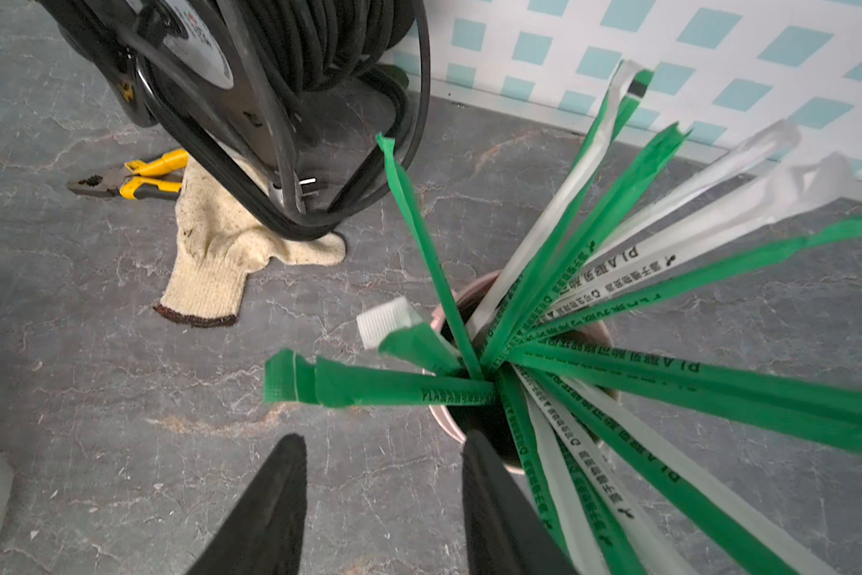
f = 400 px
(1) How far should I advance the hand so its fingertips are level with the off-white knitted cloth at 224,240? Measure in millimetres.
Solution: 250
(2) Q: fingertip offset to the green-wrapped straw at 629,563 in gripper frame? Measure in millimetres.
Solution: right: 77, down: 54, forward: 8
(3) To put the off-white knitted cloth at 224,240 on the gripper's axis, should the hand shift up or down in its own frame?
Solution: down
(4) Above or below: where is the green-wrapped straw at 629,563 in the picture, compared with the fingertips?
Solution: below
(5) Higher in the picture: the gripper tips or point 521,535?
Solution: the gripper tips
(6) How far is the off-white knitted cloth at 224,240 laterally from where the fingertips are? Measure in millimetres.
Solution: left: 143
